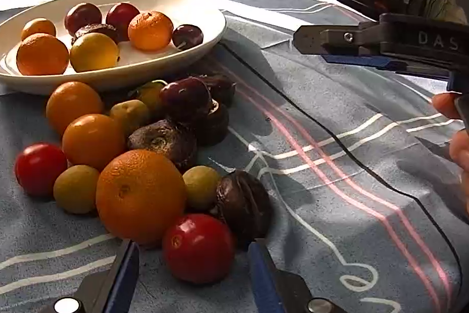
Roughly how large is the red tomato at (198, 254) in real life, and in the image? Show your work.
Actual span ≈ 3.0 cm
Edges: (198, 213), (198, 285)
Span in the image = 285 - 213 = 72 px
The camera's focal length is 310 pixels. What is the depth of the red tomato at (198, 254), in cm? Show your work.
Depth = focal length × actual span / span in the image = 310 × 3.0 / 72 = 12.9 cm
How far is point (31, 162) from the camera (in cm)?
15.1
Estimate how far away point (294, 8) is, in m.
0.456
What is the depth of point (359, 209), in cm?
15.7
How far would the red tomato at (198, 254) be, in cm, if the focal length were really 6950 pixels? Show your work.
Depth = focal length × actual span / span in the image = 6950 × 3.0 / 72 = 289.6 cm
